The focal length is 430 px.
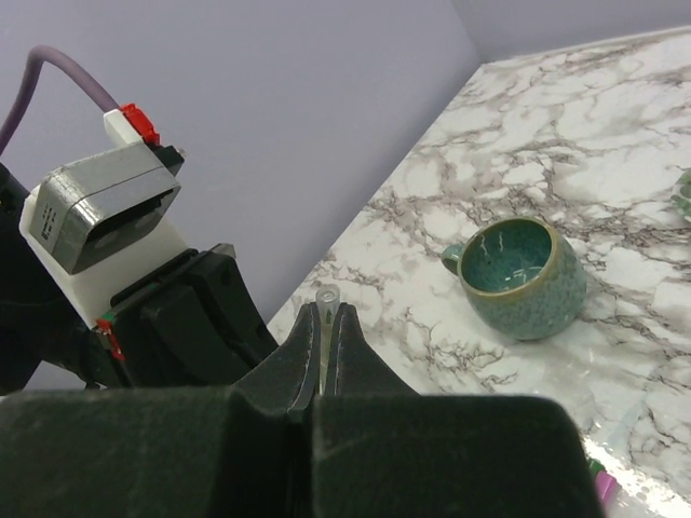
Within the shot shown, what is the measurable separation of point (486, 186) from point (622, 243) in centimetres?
21.1

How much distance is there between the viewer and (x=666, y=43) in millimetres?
536

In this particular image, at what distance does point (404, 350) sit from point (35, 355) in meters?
0.363

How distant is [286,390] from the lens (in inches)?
3.02

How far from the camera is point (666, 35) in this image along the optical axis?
0.546 m

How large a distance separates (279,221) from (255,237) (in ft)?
0.160

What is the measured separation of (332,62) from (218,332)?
24.15 inches

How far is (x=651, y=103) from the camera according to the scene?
1.619 ft

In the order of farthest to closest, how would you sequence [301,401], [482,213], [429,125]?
1. [429,125]
2. [482,213]
3. [301,401]

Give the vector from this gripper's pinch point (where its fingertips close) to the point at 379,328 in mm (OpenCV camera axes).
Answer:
(46, 67, 401)

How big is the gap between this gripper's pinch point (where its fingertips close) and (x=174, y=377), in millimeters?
81

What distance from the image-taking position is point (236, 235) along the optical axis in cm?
69.3

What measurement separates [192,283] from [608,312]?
361 millimetres

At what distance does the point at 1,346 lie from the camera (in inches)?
9.26

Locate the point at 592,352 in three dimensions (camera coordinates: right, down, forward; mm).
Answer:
(214, 80, 368)

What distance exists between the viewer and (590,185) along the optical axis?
1.567 feet

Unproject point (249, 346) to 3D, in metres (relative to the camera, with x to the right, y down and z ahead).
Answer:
(-0.046, 0.040, 0.198)

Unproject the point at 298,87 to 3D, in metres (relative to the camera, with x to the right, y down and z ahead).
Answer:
(-0.080, -0.277, 0.676)

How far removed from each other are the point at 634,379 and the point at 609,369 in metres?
0.019

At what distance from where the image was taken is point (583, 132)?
1.749 ft

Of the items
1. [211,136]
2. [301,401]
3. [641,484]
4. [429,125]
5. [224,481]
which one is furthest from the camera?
[429,125]

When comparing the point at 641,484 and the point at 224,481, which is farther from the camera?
the point at 641,484

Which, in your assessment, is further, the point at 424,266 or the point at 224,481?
the point at 424,266

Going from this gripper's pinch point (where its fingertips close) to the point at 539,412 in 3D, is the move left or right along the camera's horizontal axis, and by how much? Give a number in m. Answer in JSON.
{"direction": "right", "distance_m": 0.021}

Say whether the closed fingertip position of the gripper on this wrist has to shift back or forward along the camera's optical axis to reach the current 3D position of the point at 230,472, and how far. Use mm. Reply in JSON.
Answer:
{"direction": "back", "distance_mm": 111}

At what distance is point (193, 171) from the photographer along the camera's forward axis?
632 mm

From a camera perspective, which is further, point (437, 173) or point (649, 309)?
point (437, 173)
